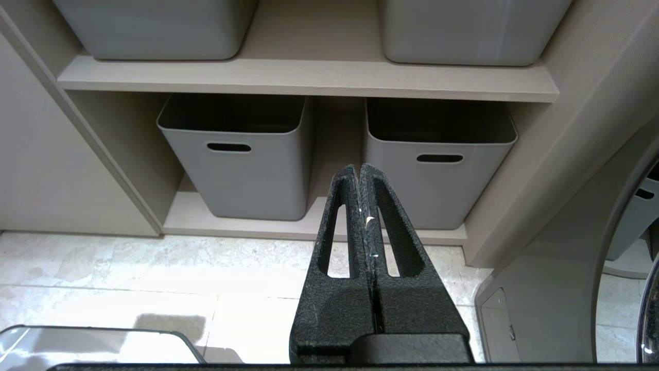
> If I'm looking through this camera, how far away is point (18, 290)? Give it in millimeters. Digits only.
747
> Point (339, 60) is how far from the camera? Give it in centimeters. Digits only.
52.2
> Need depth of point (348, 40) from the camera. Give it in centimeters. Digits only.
55.5
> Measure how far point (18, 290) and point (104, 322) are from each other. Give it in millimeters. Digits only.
228
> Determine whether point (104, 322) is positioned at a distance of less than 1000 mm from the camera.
Yes
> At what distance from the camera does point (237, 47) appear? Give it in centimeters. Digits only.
51.2
